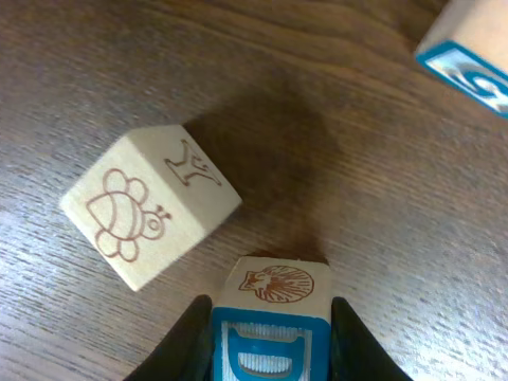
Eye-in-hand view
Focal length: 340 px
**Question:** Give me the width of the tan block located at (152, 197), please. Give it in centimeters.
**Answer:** 3.9 centimeters wide.

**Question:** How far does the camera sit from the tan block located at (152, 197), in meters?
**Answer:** Somewhere near 0.080 meters.

